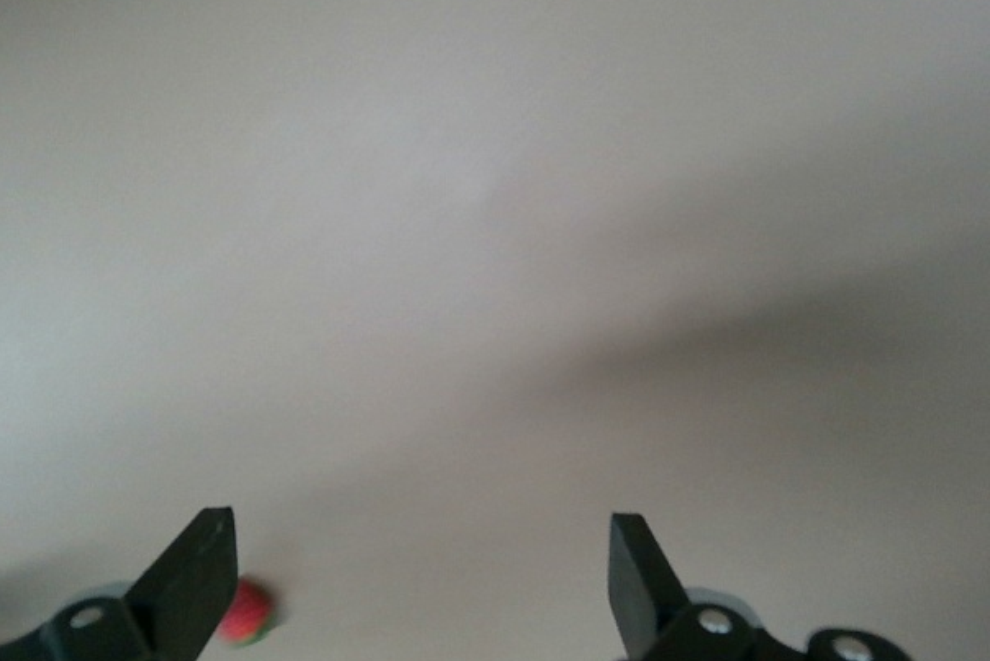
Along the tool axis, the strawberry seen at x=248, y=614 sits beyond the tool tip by 21.7 centimeters.
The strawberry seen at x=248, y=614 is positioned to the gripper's left.
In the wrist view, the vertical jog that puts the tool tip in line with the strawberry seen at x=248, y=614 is 17.0 centimeters down.
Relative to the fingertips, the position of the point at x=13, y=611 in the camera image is lower.
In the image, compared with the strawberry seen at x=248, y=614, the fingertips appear higher.
